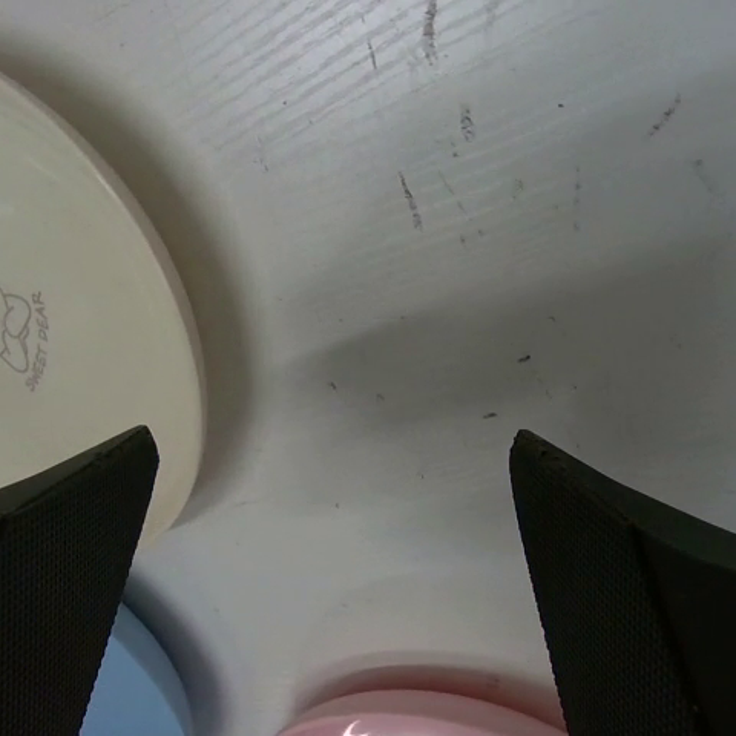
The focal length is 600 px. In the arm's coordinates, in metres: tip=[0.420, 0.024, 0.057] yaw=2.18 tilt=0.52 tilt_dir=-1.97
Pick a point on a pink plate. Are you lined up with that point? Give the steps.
Pink plate: pixel (394, 712)
Where the gripper would land: (380, 368)
Offset right in the picture ≈ 0.014 m
Offset up in the picture ≈ -0.139 m
Picture right, in the arm's axes = (cos(yaw), sin(yaw)) = (cos(2.18), sin(2.18)) = (-0.572, 0.820)
Picture up, in the arm's axes = (-sin(yaw), cos(yaw)) = (-0.820, -0.572)
Move = offset right · picture right + offset up · picture up = 0.014 · (-0.572, 0.820) + (-0.139) · (-0.820, -0.572) = (0.106, 0.091) m
Target = tip + move = (0.420, 0.024) + (0.106, 0.091) = (0.526, 0.115) m
Length of the move = √(0.106² + 0.091²) = 0.140 m
Lined up (within 0.02 m)? 0.140 ≥ 0.02, so no
